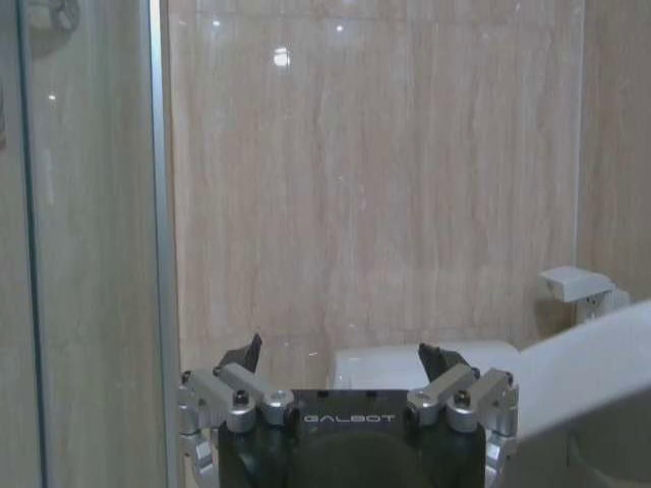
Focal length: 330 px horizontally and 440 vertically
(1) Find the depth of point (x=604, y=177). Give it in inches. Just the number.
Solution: 31.5
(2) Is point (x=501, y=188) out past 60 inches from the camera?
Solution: no
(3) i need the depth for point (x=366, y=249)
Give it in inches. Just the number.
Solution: 33.0
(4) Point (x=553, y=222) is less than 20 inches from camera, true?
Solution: no
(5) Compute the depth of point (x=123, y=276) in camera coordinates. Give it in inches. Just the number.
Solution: 30.2
